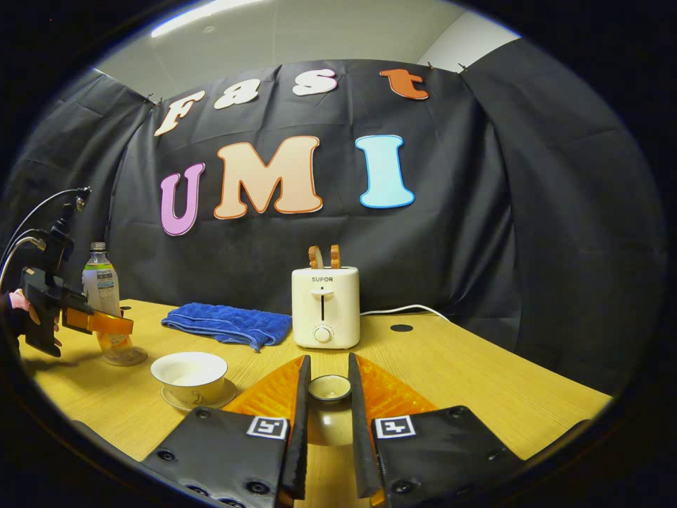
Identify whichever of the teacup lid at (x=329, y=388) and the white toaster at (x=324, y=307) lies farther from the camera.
white toaster
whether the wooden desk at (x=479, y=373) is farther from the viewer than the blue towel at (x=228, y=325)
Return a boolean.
False
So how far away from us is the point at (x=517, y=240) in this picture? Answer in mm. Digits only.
599
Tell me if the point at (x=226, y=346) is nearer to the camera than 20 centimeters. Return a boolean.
False
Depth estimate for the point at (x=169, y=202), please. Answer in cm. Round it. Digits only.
79
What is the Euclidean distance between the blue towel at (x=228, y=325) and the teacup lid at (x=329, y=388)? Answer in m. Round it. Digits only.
0.43
